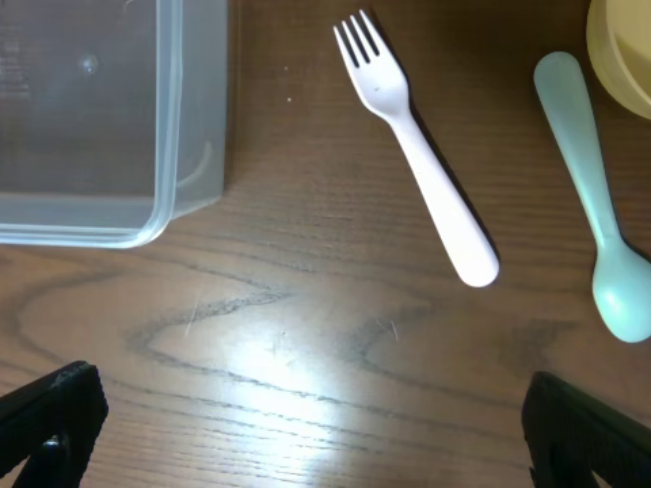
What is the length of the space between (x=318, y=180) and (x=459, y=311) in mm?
110

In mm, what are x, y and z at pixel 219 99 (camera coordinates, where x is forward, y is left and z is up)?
(251, 62, 83)

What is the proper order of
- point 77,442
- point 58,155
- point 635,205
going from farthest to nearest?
point 58,155 → point 635,205 → point 77,442

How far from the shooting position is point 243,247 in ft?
0.865

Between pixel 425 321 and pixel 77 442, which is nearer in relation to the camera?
pixel 77 442

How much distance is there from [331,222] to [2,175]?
214mm

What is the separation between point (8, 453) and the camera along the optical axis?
0.216ft

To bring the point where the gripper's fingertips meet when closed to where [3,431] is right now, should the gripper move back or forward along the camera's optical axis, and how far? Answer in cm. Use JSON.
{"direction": "back", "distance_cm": 3.0}

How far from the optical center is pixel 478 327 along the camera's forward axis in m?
0.256

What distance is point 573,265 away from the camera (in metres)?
0.246

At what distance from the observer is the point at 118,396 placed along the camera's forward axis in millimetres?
288

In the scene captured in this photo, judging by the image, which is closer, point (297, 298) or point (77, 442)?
point (77, 442)

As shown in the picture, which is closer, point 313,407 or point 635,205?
point 635,205

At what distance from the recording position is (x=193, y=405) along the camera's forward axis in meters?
0.283

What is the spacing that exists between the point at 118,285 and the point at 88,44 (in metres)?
0.147

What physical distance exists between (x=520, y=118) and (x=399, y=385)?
16.6 cm

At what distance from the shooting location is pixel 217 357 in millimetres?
276

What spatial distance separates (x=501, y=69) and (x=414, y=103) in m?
0.047

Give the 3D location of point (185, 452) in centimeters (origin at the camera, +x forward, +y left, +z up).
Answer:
(28.9, 9.4, -13.9)

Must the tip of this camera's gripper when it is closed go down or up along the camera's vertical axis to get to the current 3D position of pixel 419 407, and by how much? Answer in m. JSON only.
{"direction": "down", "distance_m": 0.064}

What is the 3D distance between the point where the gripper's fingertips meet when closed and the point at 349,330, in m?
0.172

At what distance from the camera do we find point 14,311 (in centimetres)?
28.7

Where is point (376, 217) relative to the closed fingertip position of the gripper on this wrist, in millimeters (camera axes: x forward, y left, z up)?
(158, -33, 50)

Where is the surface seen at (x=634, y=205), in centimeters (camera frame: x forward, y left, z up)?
(23.8, -16.3, 2.0)

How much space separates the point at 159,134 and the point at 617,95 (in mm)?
214

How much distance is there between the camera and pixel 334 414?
27.4 centimetres

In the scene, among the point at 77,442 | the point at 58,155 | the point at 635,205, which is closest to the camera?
the point at 77,442
